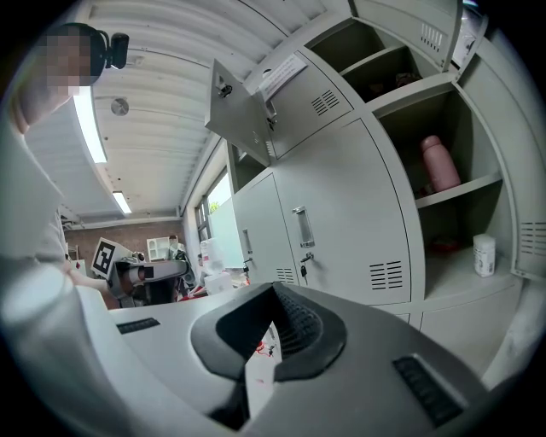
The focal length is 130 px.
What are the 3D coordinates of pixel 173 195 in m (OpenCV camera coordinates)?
(-2.840, -0.728, 3.079)

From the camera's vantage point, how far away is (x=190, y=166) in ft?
7.518

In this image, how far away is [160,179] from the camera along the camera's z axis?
7.386 ft

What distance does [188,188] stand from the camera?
9.133 ft

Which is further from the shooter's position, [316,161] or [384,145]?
[316,161]

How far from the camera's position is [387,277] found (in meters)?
0.206

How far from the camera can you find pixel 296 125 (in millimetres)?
334

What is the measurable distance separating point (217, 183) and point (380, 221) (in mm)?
2882

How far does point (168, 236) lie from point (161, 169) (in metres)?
2.663

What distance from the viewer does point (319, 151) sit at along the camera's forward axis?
29.6 cm

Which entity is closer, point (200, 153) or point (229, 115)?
point (229, 115)

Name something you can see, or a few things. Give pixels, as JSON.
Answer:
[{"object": "pink bottle", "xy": [438, 162]}]

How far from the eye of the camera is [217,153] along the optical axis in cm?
179.7

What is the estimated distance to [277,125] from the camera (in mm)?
383

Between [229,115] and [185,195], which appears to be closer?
[229,115]

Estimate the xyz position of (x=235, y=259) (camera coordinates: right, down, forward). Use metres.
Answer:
(-0.687, 0.687, 2.218)

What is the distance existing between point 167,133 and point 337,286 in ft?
8.130

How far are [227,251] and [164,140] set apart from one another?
7.309ft
